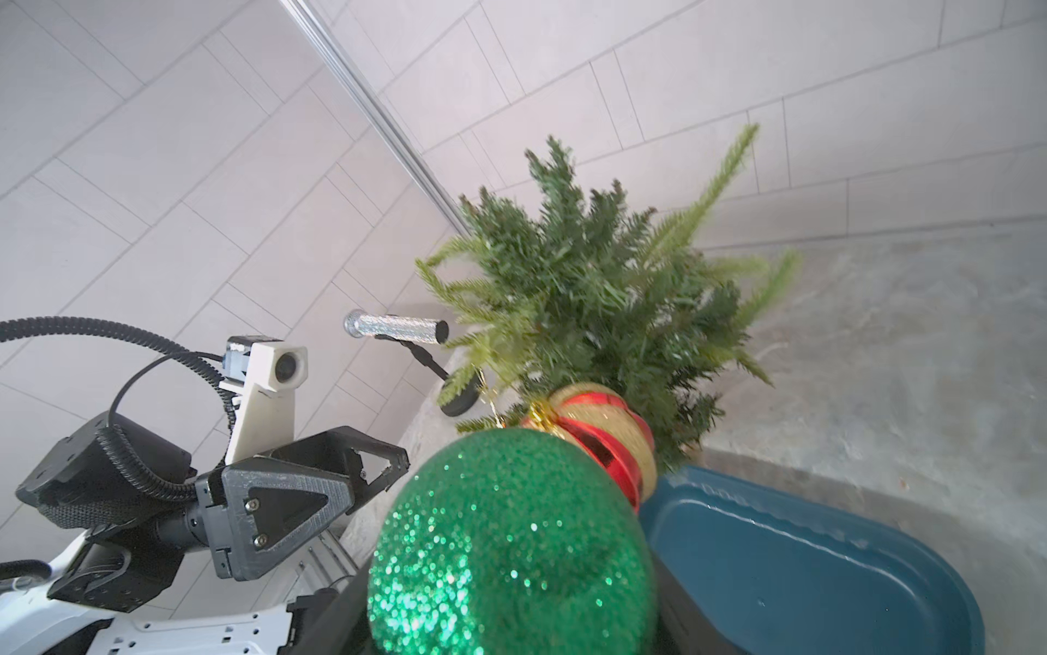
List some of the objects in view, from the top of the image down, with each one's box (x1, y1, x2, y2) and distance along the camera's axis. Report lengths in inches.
- small artificial pine tree: [417, 126, 798, 471]; 9.7 in
- silver microphone: [344, 309, 449, 344]; 26.5 in
- blue plastic tray: [640, 468, 984, 655]; 14.1 in

